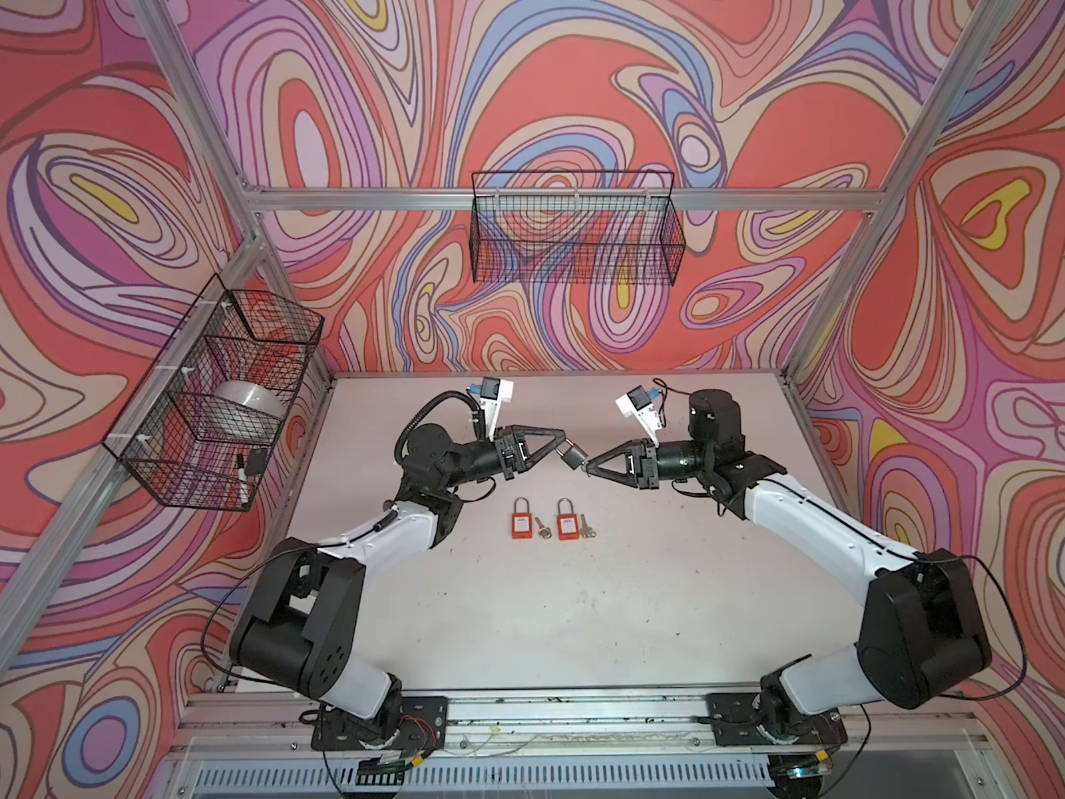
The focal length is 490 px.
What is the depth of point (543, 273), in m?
1.084
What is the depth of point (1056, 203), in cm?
63.8
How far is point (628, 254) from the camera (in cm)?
105.0
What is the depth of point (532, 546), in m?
0.944
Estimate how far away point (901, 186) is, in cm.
90.3
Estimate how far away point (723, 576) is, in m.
0.922
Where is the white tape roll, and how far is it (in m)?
(253, 399), 0.748 m
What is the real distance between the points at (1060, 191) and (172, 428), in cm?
124.8
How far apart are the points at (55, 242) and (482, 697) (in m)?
0.828
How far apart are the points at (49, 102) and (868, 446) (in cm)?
138.3
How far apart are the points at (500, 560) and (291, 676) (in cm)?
50.7
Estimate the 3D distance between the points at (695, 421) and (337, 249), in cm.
80.1
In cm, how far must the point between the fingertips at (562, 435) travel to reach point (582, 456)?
4.4
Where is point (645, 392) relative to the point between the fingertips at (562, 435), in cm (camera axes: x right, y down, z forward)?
12.3, -6.4, -0.9
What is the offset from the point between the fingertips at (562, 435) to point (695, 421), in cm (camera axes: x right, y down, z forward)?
18.2, -2.2, -5.3
